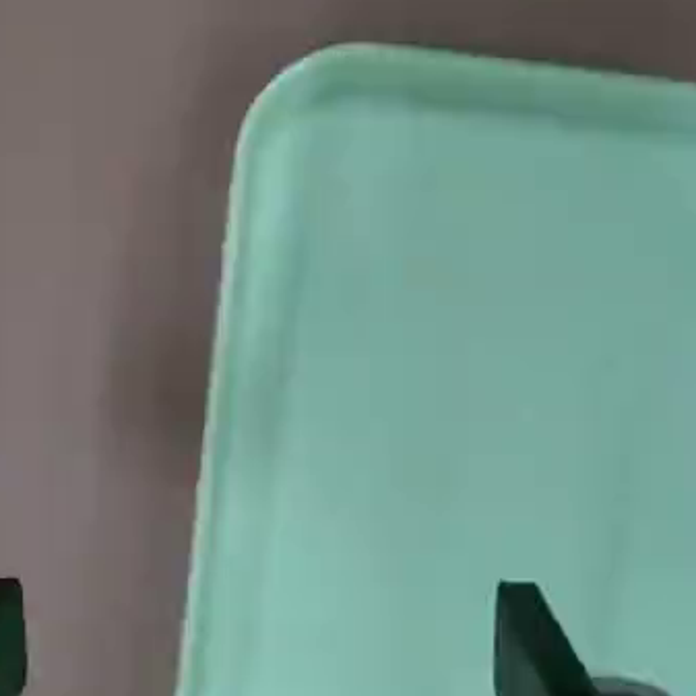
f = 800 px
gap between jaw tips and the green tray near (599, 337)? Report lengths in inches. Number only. 5.3
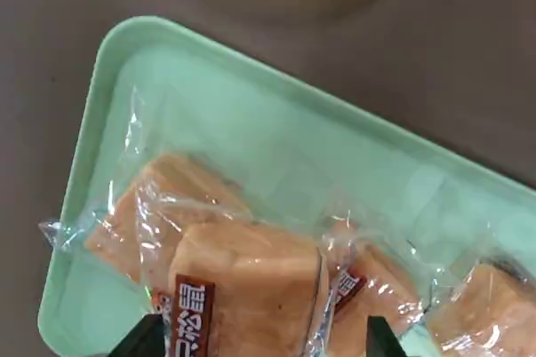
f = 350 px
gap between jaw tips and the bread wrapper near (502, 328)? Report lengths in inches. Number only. 6.3
